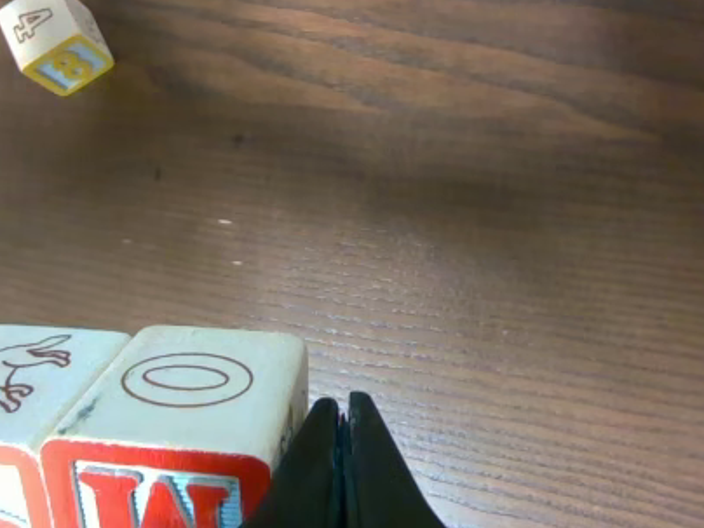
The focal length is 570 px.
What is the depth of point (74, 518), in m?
0.077
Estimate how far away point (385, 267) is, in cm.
21.7
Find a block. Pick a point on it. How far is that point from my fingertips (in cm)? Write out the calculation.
Where the fingertips would meet: pixel (326, 444), depth ≈ 9.5 cm
Block: pixel (164, 448), depth ≈ 7.2 cm
Ahead = object depth − fingertip depth = 7.2 − 9.5 = -2.3 cm
Right of the fingertips ≈ -2.1 cm
Down from the fingertips ≈ -0.8 cm
Straight-line distance = √(ahead² + right² + down²) = √((-2.3)² + (-2.1)² + (-0.8)²) = 3.2 cm
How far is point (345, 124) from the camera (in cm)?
22.9
